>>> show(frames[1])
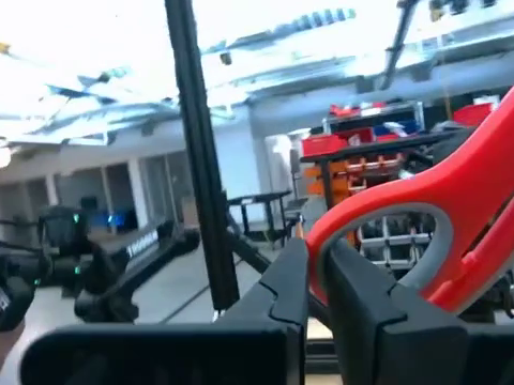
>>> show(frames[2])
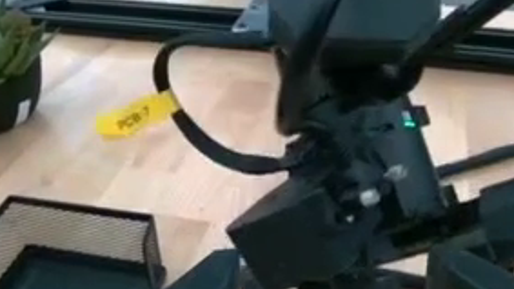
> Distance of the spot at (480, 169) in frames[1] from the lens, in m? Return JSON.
{"answer_m": 0.09}
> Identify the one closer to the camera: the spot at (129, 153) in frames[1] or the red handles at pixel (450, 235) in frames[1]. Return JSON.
{"answer": "red handles at pixel (450, 235) in frames[1]"}
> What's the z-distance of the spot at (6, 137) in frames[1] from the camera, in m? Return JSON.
{"answer_m": 4.78}
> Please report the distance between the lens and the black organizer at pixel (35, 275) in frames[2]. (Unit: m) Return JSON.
{"answer_m": 0.39}
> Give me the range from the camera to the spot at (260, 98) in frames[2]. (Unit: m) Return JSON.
{"answer_m": 0.58}
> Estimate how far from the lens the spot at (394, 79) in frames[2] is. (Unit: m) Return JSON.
{"answer_m": 0.27}
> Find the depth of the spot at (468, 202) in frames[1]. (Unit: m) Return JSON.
{"answer_m": 0.09}
